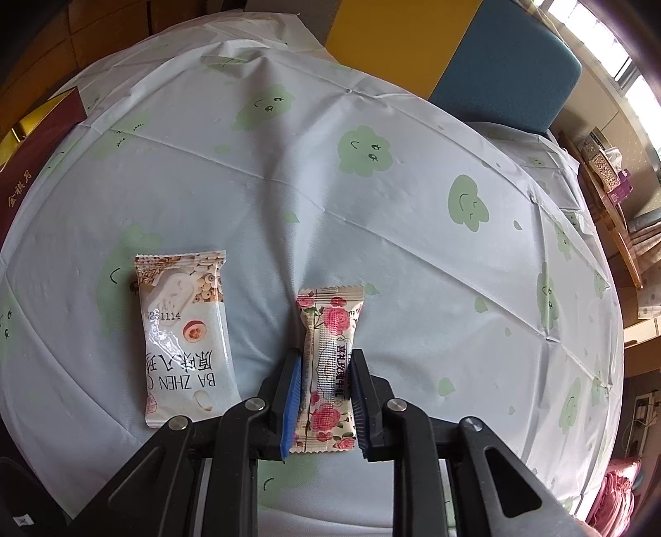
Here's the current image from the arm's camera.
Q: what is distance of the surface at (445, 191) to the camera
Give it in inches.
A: I'd estimate 7.3in.
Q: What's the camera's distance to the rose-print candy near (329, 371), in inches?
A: 4.3in or so.
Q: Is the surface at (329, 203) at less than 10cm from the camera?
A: nope
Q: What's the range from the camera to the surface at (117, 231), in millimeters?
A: 117mm.
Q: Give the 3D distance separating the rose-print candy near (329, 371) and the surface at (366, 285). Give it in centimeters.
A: That's roughly 5.4cm.
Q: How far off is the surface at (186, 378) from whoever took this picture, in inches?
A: The surface at (186, 378) sits about 3.6in away.
